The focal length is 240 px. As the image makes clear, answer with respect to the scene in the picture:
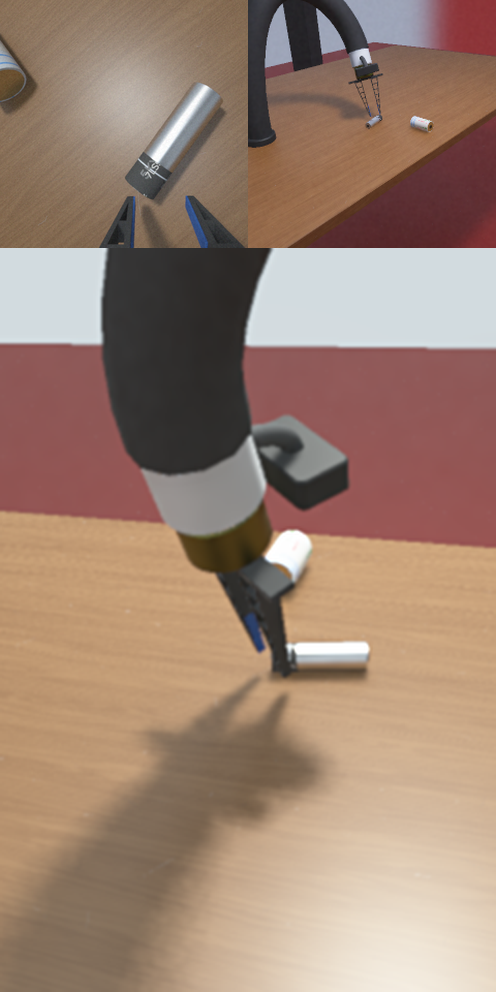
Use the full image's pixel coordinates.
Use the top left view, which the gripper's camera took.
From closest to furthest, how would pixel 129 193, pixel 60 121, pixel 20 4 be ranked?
pixel 129 193 → pixel 60 121 → pixel 20 4

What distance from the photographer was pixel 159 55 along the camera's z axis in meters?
0.167

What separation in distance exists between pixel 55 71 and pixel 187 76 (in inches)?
3.83

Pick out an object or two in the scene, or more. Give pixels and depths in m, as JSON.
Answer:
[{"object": "battery", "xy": [174, 139], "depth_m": 0.133}]

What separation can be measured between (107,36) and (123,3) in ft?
0.091

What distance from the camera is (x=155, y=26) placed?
172mm

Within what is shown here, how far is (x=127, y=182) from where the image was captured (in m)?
0.155

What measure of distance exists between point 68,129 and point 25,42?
8.3 cm

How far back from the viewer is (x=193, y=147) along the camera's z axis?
0.149 meters

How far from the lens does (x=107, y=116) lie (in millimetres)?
168

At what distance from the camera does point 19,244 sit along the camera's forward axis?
0.543 ft

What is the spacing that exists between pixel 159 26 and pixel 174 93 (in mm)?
51

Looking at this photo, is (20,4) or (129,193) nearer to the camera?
(129,193)

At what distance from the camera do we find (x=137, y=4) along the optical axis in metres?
0.179

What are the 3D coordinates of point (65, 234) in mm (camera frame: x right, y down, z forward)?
(-37, 71, 159)

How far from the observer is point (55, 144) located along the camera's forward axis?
17.3 cm

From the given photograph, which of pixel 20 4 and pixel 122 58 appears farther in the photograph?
pixel 20 4

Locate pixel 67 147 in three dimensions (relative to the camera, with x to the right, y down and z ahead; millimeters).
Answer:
(-39, 16, 170)
